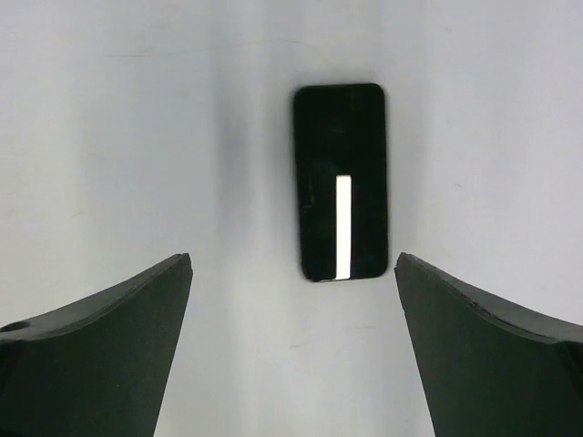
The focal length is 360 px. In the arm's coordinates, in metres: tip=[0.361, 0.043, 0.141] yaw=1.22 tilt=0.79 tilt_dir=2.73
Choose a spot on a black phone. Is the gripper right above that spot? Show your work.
Black phone: pixel (340, 182)
Where the gripper would land: (284, 226)
Error right in the image ~ 0.042 m
Error up in the image ~ 0.034 m
Image right, in the arm's axes = (cos(yaw), sin(yaw)) = (cos(1.22), sin(1.22)) = (0.344, 0.939)
Image up, in the arm's axes = (-sin(yaw), cos(yaw)) = (-0.939, 0.344)
Move = error right * image right + error up * image up = 0.042 * (0.344, 0.939) + 0.034 * (-0.939, 0.344) = (-0.017, 0.051) m
New position = tip + move = (0.361, 0.043) + (-0.017, 0.051) = (0.344, 0.094) m
Length of the move = sqrt((-0.017)**2 + 0.051**2) = 0.054 m
Lined up (within 0.02 m)? 0.054 >= 0.02, so no
